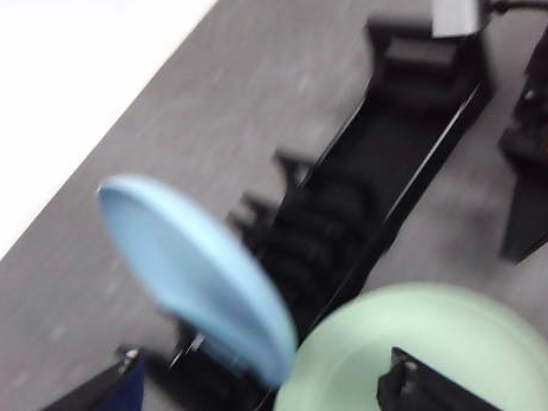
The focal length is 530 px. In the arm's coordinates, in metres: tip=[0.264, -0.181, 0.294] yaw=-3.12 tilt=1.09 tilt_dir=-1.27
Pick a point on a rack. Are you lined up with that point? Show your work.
Rack: at (399, 152)
Spot straight below the gripper: below the image
Error right in the image ≈ 0.011 m
Error up in the image ≈ 0.336 m
Image right, in the arm's axes = (cos(yaw), sin(yaw)) = (cos(-3.12), sin(-3.12)) = (-1.000, -0.022)
Image up, in the arm's axes = (-sin(yaw), cos(yaw)) = (0.022, -1.000)
Move = error right * image right + error up * image up = 0.011 * (-1.000, -0.022) + 0.336 * (0.022, -1.000) = (-0.004, -0.336) m
New position = tip + move = (0.264, -0.181) + (-0.004, -0.336) = (0.260, -0.517) m
Length of the move = sqrt((-0.004)^2 + (-0.336)^2) = 0.336 m
Lined up (within 0.02 m)? 0.336 >= 0.02, so no
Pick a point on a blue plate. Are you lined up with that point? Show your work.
Blue plate: at (193, 276)
Spot straight below the gripper: below the image
Error right in the image ≈ -0.174 m
Error up in the image ≈ 0.214 m
Image right, in the arm's axes = (cos(yaw), sin(yaw)) = (cos(-3.12), sin(-3.12)) = (-1.000, -0.022)
Image up, in the arm's axes = (-sin(yaw), cos(yaw)) = (0.022, -1.000)
Move = error right * image right + error up * image up = -0.174 * (-1.000, -0.022) + 0.214 * (0.022, -1.000) = (0.179, -0.210) m
New position = tip + move = (0.264, -0.181) + (0.179, -0.210) = (0.443, -0.391) m
Length of the move = sqrt(0.179^2 + (-0.210)^2) = 0.276 m
Lined up (within 0.02 m)? 0.276 >= 0.02, so no
